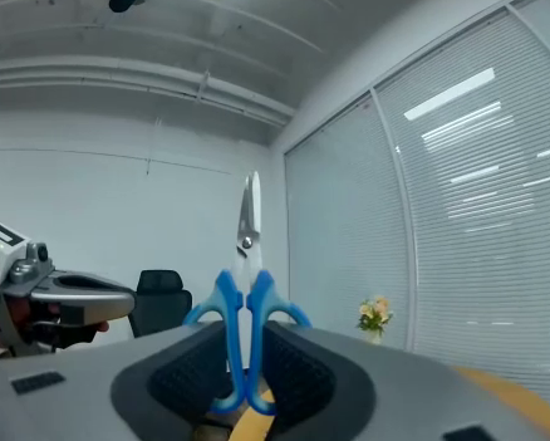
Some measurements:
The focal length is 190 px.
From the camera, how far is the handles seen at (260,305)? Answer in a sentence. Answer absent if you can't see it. The picture puts the handles seen at (260,305) at a depth of 0.3 ft.
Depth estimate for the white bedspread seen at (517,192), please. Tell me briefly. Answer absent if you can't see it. absent
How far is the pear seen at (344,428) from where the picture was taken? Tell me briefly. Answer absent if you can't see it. absent
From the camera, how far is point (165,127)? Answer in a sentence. The estimated depth of point (165,127) from the camera is 5.2 ft.
